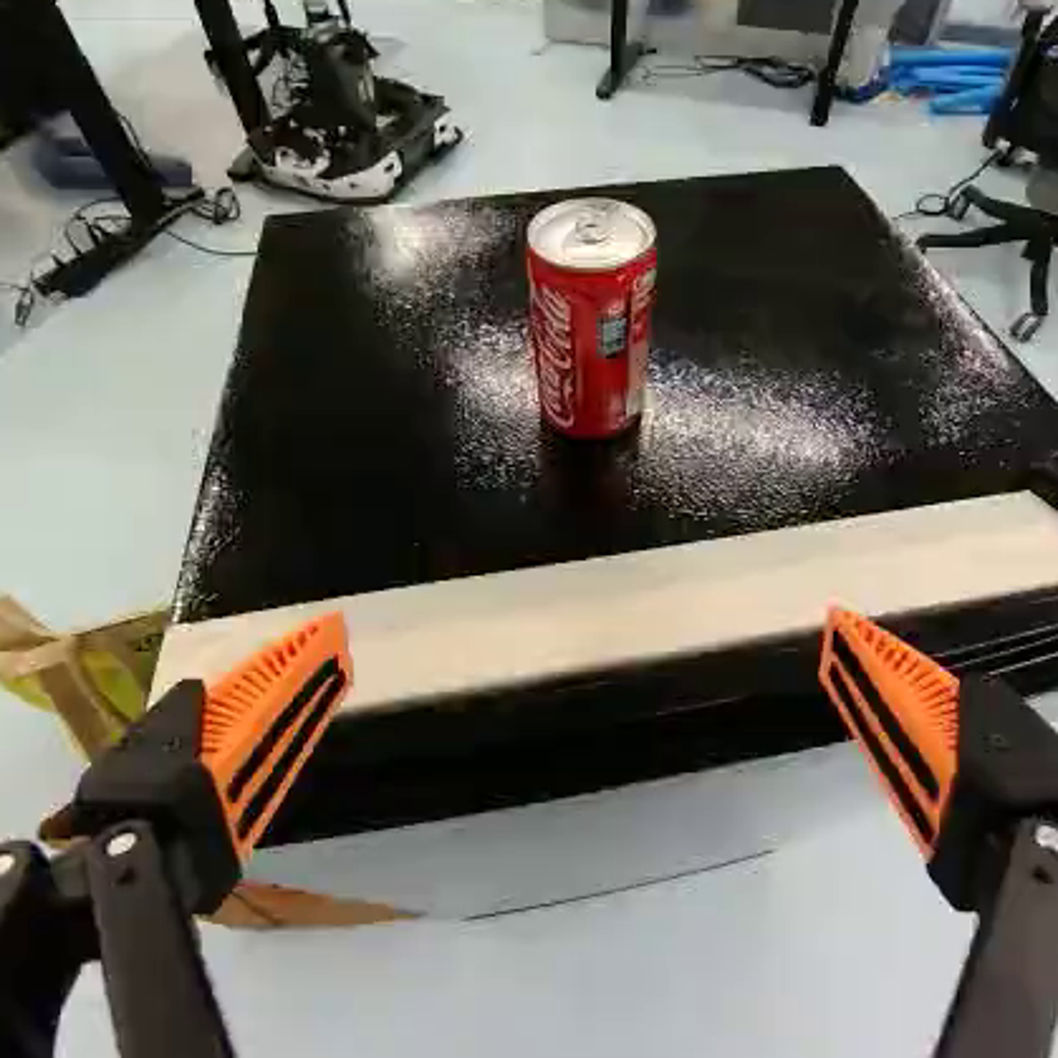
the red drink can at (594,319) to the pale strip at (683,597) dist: 0.128 m
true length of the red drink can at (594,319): 0.114 m
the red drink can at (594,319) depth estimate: 0.262 m
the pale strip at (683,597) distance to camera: 0.269 m
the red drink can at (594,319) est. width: 0.055 m
